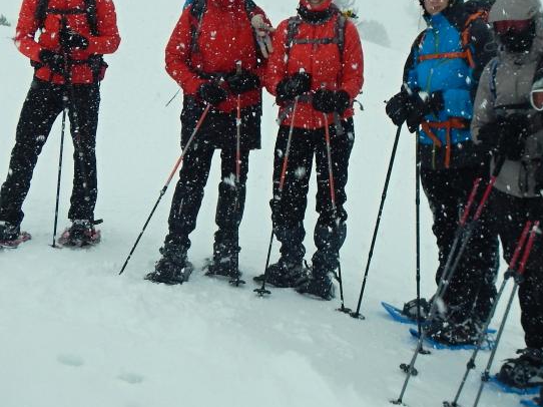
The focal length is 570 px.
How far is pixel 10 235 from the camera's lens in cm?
546

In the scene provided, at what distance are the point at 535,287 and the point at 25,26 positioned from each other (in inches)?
202

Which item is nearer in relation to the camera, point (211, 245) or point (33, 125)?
point (33, 125)

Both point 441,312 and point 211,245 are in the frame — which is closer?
point 441,312

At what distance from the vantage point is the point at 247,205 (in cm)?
862

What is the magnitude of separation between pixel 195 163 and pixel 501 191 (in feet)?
9.06

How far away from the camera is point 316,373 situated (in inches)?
146

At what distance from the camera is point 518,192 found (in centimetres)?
394

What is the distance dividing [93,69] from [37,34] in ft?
2.81

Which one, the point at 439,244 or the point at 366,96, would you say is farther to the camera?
the point at 366,96

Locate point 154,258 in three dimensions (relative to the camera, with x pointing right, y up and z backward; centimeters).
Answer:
(-113, -52, -576)

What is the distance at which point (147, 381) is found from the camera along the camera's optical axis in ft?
11.1

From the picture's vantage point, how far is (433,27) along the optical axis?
491 centimetres

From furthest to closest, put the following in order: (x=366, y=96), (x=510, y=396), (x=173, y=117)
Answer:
(x=366, y=96), (x=173, y=117), (x=510, y=396)

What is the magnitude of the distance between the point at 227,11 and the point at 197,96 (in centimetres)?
87

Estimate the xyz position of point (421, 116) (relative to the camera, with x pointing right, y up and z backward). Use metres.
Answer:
(1.30, 0.75, -4.79)

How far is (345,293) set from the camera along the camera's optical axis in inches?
232

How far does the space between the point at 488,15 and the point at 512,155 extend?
1357 millimetres

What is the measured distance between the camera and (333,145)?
533cm

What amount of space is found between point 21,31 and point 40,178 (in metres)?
2.91

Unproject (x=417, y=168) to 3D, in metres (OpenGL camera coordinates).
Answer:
(1.35, 0.32, -5.16)

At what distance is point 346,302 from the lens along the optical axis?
5.61 meters

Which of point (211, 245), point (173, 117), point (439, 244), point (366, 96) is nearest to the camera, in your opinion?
point (439, 244)
